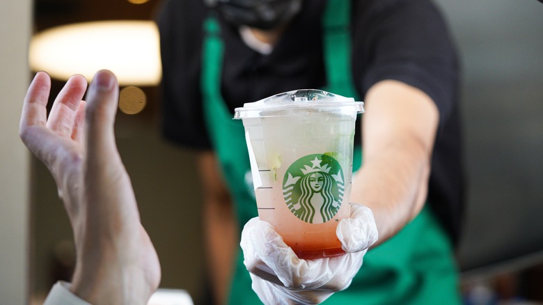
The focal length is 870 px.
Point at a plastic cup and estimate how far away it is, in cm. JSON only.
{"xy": [302, 166], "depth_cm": 65.0}
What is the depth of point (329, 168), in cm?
65.0
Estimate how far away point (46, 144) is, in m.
0.70
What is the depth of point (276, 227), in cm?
66.1
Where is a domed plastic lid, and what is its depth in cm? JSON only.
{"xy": [298, 104], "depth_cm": 66.4}
